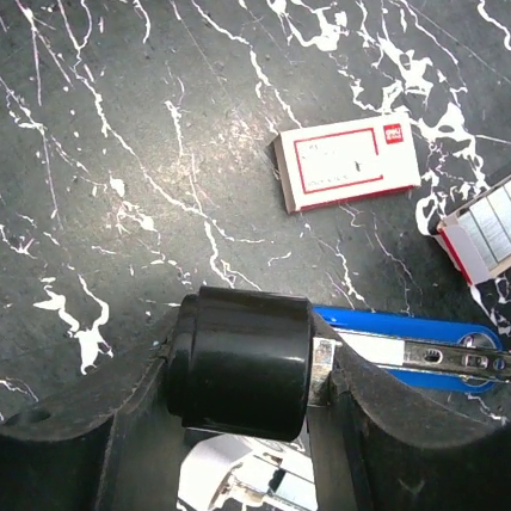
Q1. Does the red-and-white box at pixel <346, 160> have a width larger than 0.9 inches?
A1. yep

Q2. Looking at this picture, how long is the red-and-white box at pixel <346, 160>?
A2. roughly 2.8 inches

